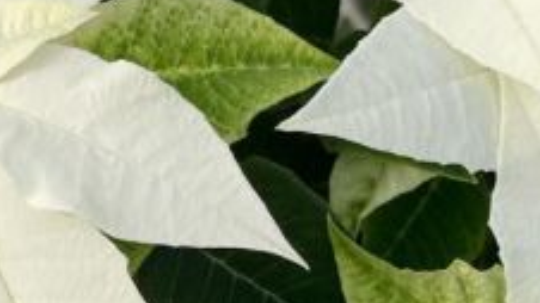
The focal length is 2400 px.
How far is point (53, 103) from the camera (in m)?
0.617
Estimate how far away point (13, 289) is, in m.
0.605
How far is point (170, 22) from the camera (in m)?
0.642
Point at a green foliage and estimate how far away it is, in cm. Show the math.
Position in the image: (206, 48)
Endpoints: (101, 13), (314, 84)
Span in the image = sqrt((314 - 101)^2 + (84 - 13)^2) = 225 px
Physical span: about 6.0 cm
Distance from the camera = focal length * physical span / span in the image = 2400 * 6.0 / 225 = 64.0 cm
